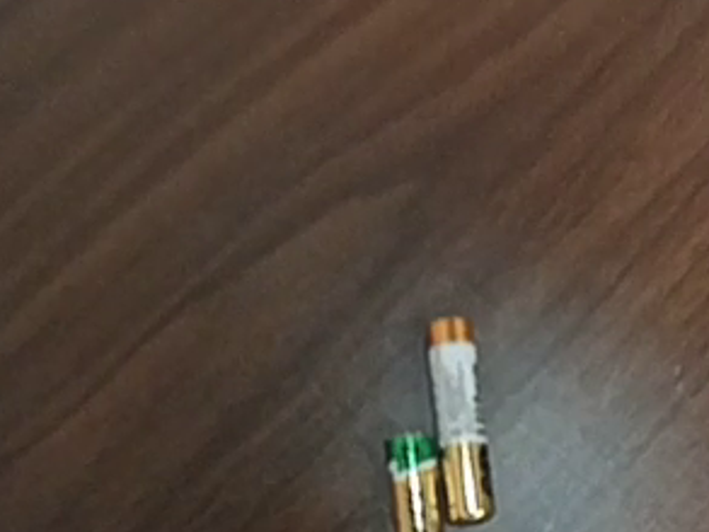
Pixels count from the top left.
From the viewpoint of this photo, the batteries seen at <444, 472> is 16.5 centimetres away.
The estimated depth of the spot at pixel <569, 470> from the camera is 16.7 centimetres.
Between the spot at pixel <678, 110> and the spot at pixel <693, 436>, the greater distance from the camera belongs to the spot at pixel <678, 110>.
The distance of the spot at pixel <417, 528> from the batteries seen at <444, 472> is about 1.3 centimetres.
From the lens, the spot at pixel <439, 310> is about 18.5 centimetres away.
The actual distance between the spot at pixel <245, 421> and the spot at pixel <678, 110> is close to 13.2 centimetres.
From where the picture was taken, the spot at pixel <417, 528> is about 15.9 centimetres away.
